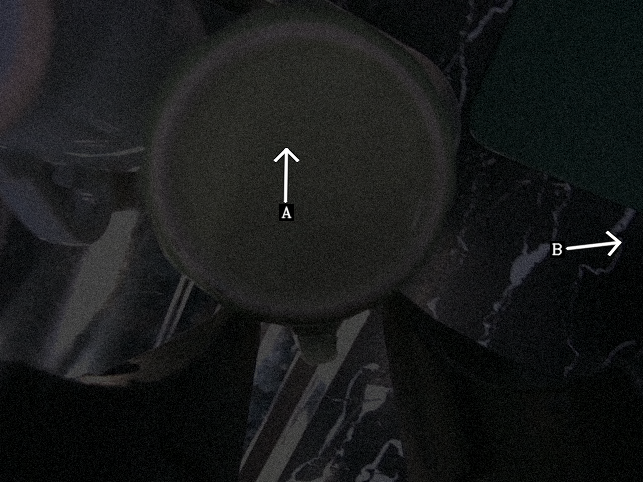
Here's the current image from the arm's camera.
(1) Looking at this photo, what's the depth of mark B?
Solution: 20.4 cm
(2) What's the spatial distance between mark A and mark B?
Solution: 19.9 cm
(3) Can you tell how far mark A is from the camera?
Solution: 9.3 cm
